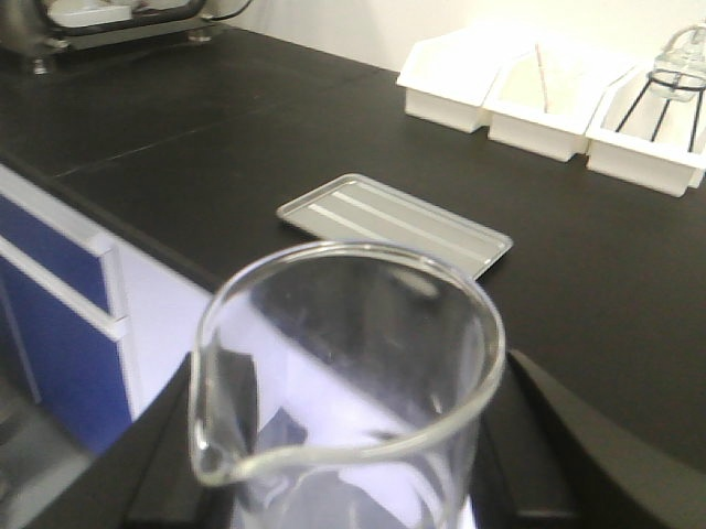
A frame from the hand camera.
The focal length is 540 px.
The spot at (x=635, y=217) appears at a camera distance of 69.6 centimeters.
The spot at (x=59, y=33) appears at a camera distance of 98.4 centimeters.
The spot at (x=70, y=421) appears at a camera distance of 111.9 centimeters.
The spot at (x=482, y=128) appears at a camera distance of 91.7 centimeters.
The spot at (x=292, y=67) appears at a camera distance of 114.6 centimeters.
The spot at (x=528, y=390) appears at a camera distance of 10.3 centimeters.
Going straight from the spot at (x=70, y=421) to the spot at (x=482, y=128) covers 98.8 centimeters.
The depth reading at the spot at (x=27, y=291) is 93.9 centimeters.
